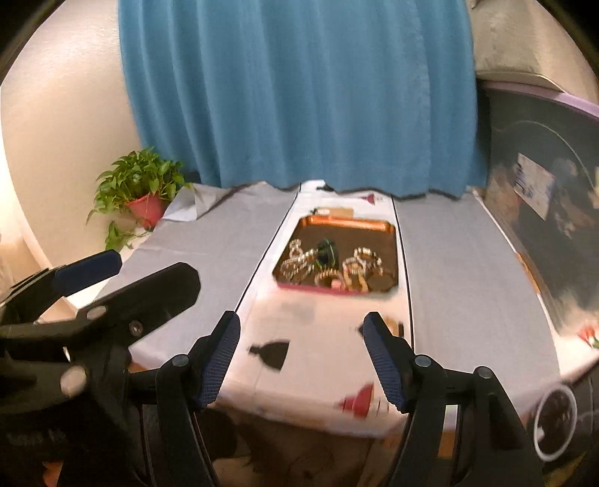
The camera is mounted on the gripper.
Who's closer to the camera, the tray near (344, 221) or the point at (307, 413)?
the point at (307, 413)

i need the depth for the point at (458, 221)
21.8 in

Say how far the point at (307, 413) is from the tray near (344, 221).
18.6 in

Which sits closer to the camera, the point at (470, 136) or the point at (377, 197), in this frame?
the point at (470, 136)

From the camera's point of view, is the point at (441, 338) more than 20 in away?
no

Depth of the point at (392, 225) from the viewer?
21.9 in

